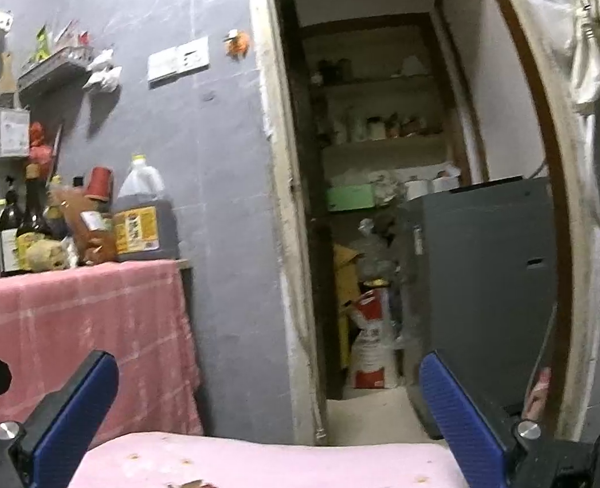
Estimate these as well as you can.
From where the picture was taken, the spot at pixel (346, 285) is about 1673 mm away.
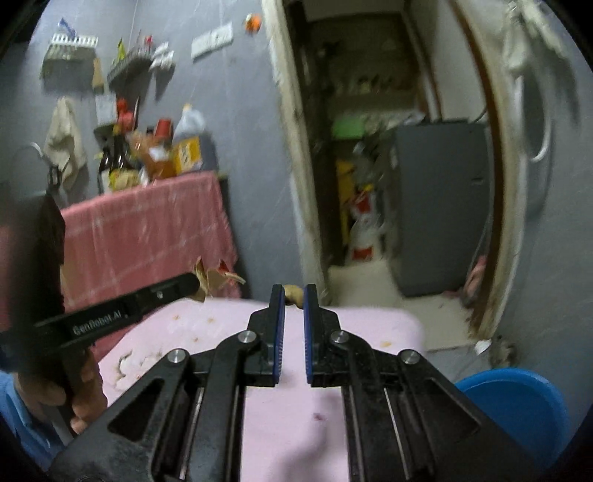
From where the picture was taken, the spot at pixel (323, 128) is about 1373 mm away.
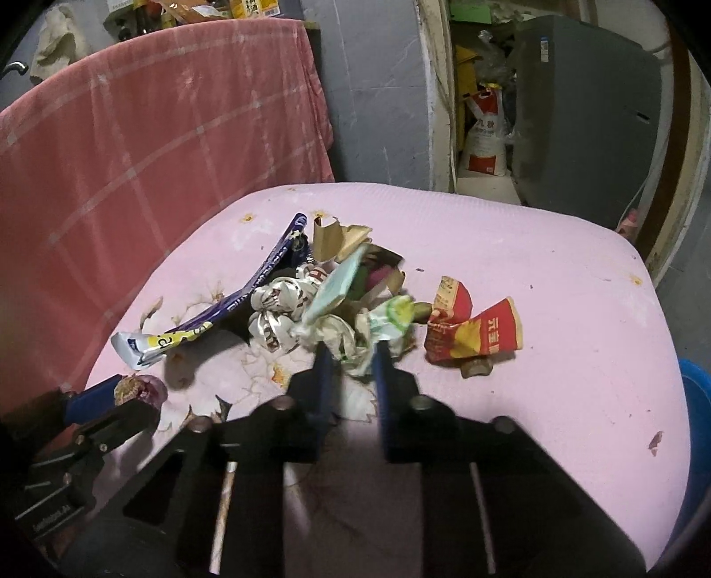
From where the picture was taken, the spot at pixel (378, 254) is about 149 mm away.
